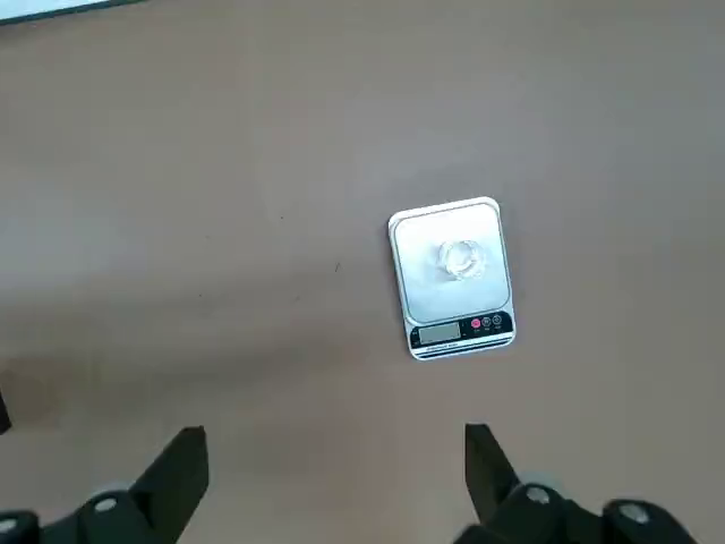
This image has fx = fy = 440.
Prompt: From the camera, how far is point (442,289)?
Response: ~57.0 centimeters

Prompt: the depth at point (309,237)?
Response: ~59.4 centimeters

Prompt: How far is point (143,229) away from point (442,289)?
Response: ~40.9 centimeters

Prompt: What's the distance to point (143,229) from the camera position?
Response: ~59.2 centimeters

